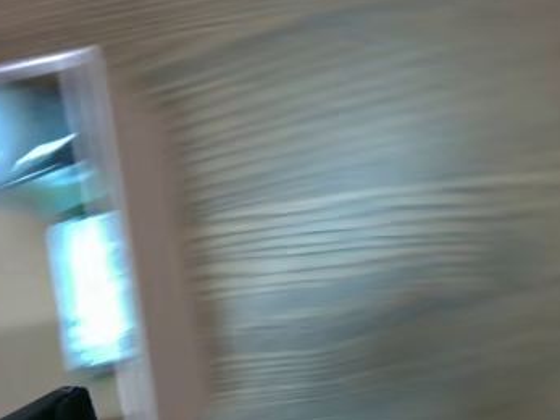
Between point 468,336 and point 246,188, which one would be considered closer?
point 468,336

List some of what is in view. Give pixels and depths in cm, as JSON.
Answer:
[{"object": "container", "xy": [129, 327], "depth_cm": 23.7}]

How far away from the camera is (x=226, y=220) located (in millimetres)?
336

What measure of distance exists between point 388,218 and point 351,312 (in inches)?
2.44

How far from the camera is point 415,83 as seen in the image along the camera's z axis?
326 mm

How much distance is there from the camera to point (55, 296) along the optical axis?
34.7 cm

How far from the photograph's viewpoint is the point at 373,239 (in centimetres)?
32.0

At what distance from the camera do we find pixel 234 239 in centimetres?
33.4

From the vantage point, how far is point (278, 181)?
33.3 cm

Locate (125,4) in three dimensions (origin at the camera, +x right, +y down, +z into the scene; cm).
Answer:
(-10.1, -13.6, 36.1)

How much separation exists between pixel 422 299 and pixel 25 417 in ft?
0.863

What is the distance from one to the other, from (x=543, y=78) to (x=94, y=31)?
11.49 inches

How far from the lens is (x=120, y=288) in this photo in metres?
0.240

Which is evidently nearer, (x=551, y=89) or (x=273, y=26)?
(x=551, y=89)

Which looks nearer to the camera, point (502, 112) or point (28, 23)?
point (502, 112)

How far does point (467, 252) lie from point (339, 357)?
0.332 feet

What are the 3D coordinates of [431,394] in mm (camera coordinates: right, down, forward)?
(92, 112, 305)

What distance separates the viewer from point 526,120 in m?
0.313
